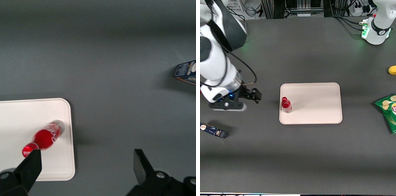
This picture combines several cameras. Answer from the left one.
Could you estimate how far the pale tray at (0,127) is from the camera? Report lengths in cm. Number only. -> 49.7
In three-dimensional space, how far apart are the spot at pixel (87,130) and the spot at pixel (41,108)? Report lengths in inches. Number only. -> 6.3
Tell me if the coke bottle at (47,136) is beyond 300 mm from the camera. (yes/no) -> Yes.
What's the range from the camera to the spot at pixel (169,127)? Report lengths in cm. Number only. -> 48.5
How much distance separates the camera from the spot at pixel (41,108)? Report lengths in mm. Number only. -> 488
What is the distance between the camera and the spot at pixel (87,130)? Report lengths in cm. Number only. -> 49.2
